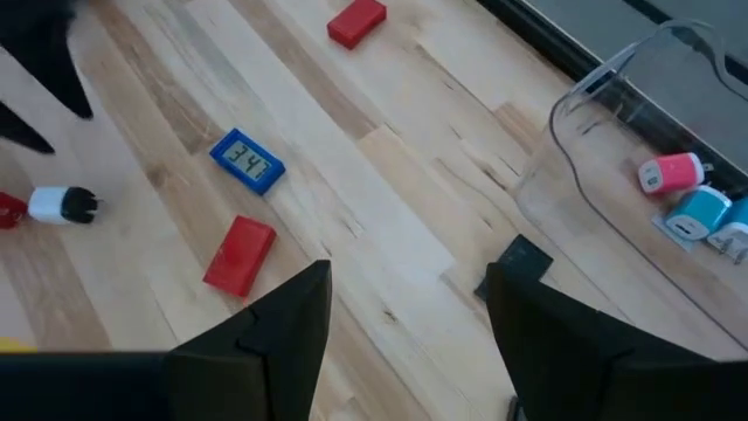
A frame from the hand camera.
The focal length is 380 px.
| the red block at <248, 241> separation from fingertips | 23.7 centimetres |
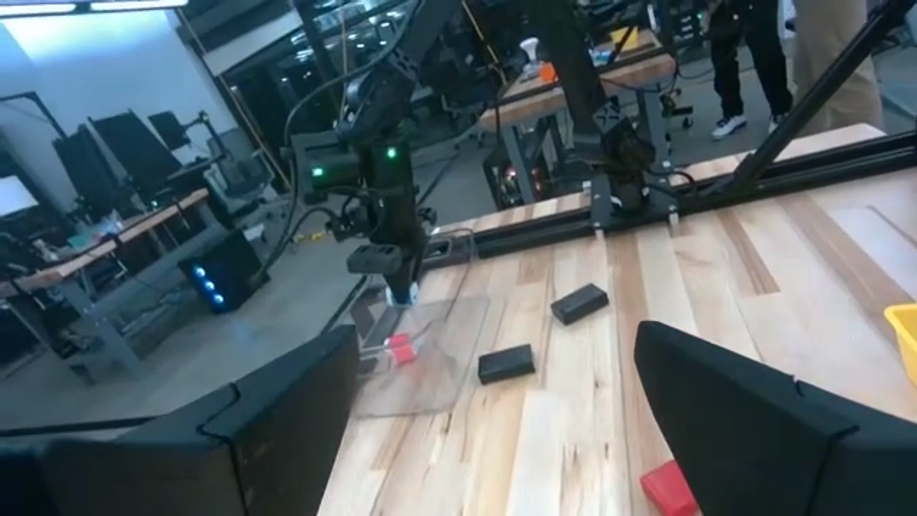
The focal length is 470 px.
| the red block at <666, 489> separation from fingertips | 29.5 centimetres |
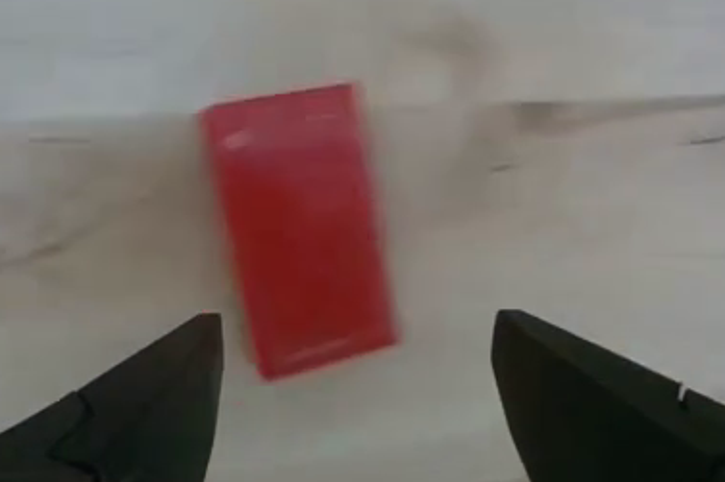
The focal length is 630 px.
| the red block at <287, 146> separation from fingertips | 5.1 centimetres |
